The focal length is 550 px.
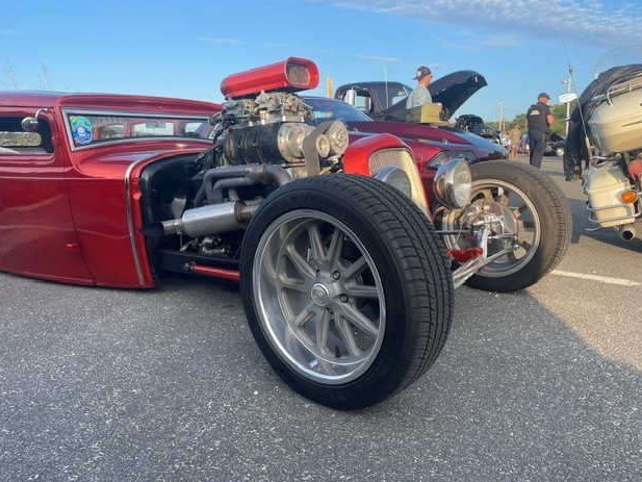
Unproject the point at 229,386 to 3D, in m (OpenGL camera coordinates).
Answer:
(-0.43, -0.68, -2.56)

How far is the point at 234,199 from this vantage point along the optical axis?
3256mm

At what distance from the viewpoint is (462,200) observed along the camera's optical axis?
120 inches

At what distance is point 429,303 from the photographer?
1988 millimetres

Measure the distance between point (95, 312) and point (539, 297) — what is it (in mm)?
3011

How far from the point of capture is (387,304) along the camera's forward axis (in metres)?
2.02

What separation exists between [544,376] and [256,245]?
1485 millimetres

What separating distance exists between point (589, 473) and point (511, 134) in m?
23.7

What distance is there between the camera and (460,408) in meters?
2.31

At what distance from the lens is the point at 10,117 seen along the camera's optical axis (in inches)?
161

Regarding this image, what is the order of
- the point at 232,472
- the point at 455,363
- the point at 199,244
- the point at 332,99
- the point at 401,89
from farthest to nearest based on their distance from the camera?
the point at 401,89, the point at 332,99, the point at 199,244, the point at 455,363, the point at 232,472

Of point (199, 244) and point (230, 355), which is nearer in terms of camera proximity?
point (230, 355)

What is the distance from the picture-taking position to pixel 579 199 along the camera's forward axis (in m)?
8.93

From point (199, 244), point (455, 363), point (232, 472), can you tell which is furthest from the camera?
point (199, 244)

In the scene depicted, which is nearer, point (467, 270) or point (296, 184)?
point (296, 184)

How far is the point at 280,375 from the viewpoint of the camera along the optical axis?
246cm

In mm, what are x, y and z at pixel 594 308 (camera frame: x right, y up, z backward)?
(1771, -437, -3543)

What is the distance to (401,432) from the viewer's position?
84.6 inches

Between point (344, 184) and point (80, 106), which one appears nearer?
point (344, 184)

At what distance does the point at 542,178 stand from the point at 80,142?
3.21 meters

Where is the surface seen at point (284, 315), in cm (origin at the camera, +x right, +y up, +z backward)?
(-17, -35, -254)

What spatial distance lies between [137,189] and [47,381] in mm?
1362

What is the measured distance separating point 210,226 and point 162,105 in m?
1.79
